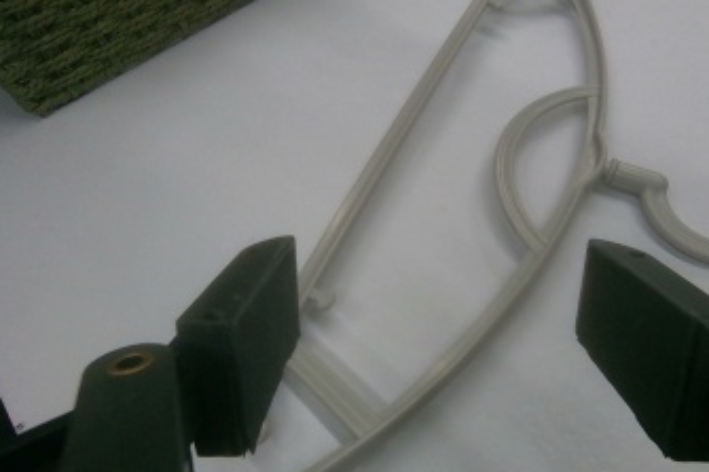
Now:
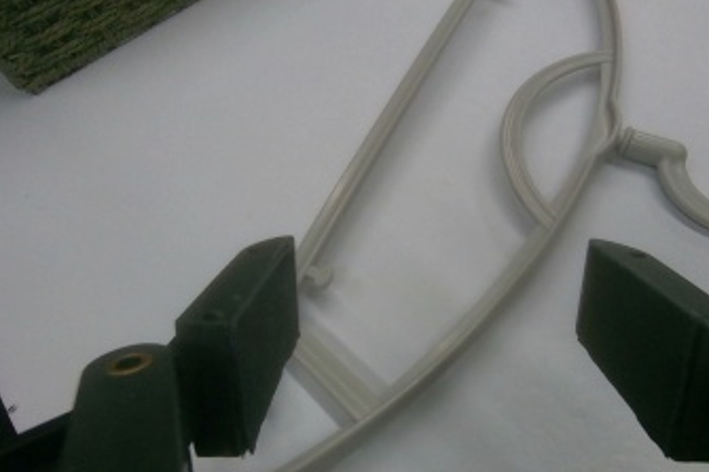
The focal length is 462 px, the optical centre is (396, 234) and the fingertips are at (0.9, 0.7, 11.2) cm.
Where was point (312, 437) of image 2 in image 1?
[313, 454]
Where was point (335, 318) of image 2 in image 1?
[337, 339]
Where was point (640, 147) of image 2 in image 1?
[624, 177]
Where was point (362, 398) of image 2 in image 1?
[363, 416]
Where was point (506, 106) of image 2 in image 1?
[499, 138]
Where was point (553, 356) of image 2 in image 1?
[544, 375]
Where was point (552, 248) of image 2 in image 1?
[543, 272]
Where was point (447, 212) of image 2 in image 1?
[444, 238]
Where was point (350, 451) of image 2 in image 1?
[350, 468]
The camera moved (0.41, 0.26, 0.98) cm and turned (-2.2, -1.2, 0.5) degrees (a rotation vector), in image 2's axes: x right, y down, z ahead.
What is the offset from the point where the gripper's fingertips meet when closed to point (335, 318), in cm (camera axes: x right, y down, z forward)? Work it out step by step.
Same point in image 1: (337, 339)
Lens distortion: small
Corrected for the turn = (337, 339) rotated by (2.2, 1.2, -0.5) degrees = (348, 321)
Parallax in x = 348 - 335 = 13 px
Pixels from centre = 348 - 396 = -48 px
Depth = (focal length · move right - pixels from centre · move ahead) / parallax = (462 · 0.41 - (-48) · 0.98) / 13 = (189.42 - (-47.04)) / 13 = 236.46 / 13 = 18.2 cm
Right of the camera = (x - centre x) · depth / focal length = (335 - 396) · 18.2 / 462 = -2.4 cm
Down from the camera = (y - centre y) · depth / focal length = (318 - 234) · 18.2 / 462 = 3.3 cm
Offset = (right, down, depth) - fingertips = (-2.4, 3.3, 18.2) - (0.9, 0.7, 11.2) = (-3.3, 2.6, 7.0) cm
Would closing now pinch that exact spot? no
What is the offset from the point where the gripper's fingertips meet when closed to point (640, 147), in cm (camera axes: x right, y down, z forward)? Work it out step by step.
Same point in image 1: (624, 177)
Lens distortion: small
Corrected for the turn = (624, 177) rotated by (2.2, 1.2, -0.5) degrees = (637, 156)
Parallax in y = 156 - 147 = 9 px, too small to triangulate
Depth by eye ≈ 20.5 cm
Right of the camera = (x - centre x) · depth / focal length = (640 - 396) · 20.5 / 462 = 10.8 cm
Down from the camera = (y - centre y) · depth / focal length = (147 - 234) · 20.5 / 462 = -3.9 cm
Offset = (right, down, depth) - fingertips = (10.8, -3.9, 20.5) - (0.9, 0.7, 11.2) = (9.9, -4.6, 9.3) cm
Would closing now pinch that exact spot? no
